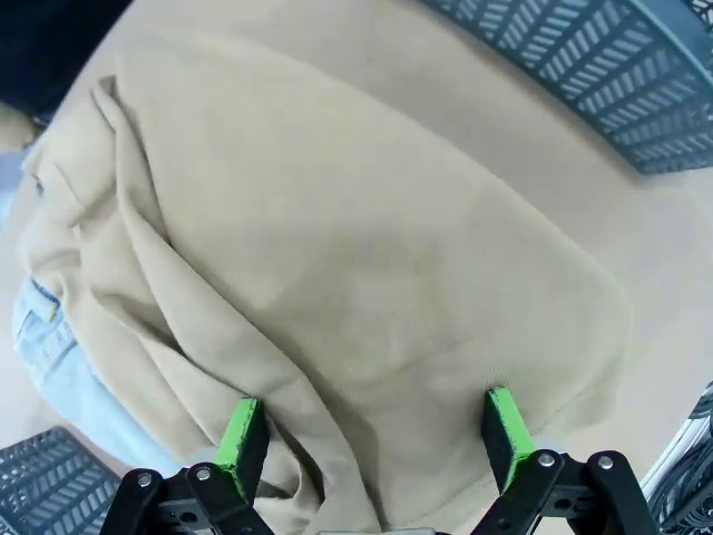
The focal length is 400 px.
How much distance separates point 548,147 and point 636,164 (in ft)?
0.24

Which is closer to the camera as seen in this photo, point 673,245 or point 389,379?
point 389,379

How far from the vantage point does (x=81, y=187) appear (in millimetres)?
116

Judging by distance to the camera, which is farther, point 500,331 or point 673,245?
point 673,245

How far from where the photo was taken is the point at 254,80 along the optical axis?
0.12 metres

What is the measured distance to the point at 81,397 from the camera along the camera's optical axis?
0.514 ft

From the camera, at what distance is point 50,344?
15.9cm

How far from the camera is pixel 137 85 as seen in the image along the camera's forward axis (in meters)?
0.12

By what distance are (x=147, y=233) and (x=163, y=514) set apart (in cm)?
8.3

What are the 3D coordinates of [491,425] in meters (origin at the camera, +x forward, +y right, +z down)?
(0.118, 0.044, 0.050)

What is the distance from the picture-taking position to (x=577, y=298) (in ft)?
0.40

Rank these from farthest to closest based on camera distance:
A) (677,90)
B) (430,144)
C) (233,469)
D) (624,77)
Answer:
(624,77), (677,90), (430,144), (233,469)

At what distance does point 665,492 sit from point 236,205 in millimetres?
633

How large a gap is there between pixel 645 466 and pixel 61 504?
46.5 cm

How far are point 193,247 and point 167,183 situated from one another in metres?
0.02

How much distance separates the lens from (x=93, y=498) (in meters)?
0.23

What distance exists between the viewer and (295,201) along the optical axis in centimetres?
11.8

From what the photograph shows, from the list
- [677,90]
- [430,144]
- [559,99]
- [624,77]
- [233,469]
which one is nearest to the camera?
[233,469]

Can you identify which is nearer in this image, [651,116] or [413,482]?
[413,482]

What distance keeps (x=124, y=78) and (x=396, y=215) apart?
10.7 centimetres

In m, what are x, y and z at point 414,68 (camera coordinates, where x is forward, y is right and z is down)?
(0.241, 0.039, -0.132)

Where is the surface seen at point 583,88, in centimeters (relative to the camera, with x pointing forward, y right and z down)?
(20.4, 14.0, -11.2)

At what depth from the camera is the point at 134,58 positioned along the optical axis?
116 mm
